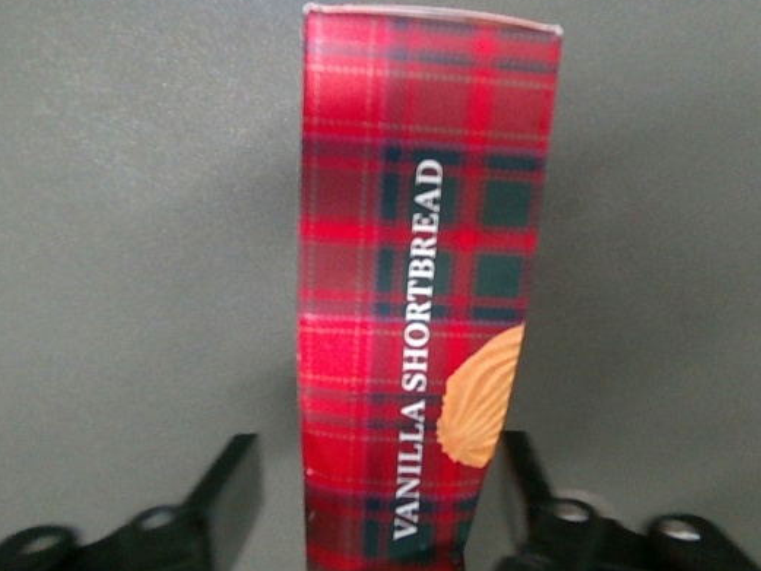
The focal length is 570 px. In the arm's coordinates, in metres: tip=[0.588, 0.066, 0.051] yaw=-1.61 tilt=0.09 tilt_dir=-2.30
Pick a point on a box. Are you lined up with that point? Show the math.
Box: at (422, 243)
Going straight down, the gripper lands at: (375, 447)
Error right in the image ≈ 0.010 m
Error up in the image ≈ 0.069 m
Image right, in the arm's axes = (cos(yaw), sin(yaw)) = (cos(-1.61), sin(-1.61)) = (-0.039, -0.999)
Image up, in the arm's axes = (-sin(yaw), cos(yaw)) = (0.999, -0.039)
Move = error right · image right + error up · image up = 0.010 · (-0.039, -0.999) + 0.069 · (0.999, -0.039) = (0.069, -0.013) m
Target = tip + move = (0.588, 0.066) + (0.069, -0.013) = (0.657, 0.053) m
Length of the move = √(0.069² + (-0.013)²) = 0.070 m
Lined up (within 0.02 m)? 0.070 ≥ 0.02, so no
